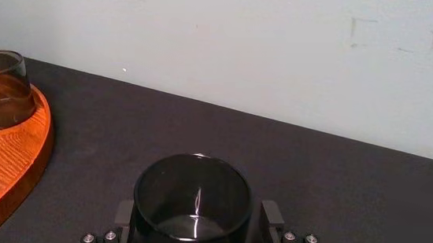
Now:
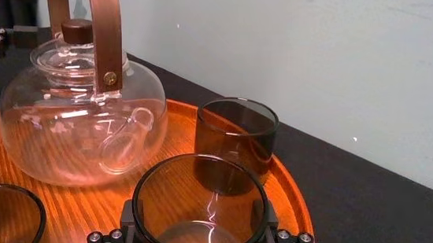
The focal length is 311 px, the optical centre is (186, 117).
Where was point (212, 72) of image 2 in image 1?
[10, 36]
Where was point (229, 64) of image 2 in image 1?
[20, 26]
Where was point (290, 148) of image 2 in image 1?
[72, 87]
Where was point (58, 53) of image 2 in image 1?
out of view
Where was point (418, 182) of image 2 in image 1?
[165, 92]
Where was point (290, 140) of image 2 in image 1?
[74, 81]
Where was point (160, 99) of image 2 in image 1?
out of view
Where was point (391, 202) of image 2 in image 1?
[136, 108]
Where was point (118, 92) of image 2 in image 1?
out of view
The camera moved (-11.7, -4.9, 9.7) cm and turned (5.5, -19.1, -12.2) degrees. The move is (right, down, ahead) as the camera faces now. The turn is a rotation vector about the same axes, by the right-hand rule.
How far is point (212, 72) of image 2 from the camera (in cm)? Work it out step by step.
Match in image 1: (10, 36)
Lens distortion: small
With the camera's turn undone = (10, 36) rotated by (-5.5, 19.1, 12.2) degrees = (145, 54)
Disparity in x = 145 - 212 = -67 px
Pixels from centre = 145 - 186 = -41 px
Depth = (focal length * move right - pixels from centre * move ahead) / disparity = (311 * (-11.7) - (-41) * 9.7) / (-67) = (-3638.7 - (-397.7)) / (-67) = -3241 / (-67) = 48.4 cm
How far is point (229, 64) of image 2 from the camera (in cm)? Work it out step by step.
Match in image 1: (20, 26)
Lens distortion: small
With the camera's turn undone = (20, 26) rotated by (-5.5, 19.1, 12.2) degrees = (155, 46)
Disparity in x = 155 - 229 = -74 px
Pixels from centre = 155 - 186 = -31 px
Depth = (focal length * move right - pixels from centre * move ahead) / disparity = (311 * (-11.7) - (-31) * 9.7) / (-74) = (-3638.7 - (-300.7)) / (-74) = -3338 / (-74) = 45.1 cm
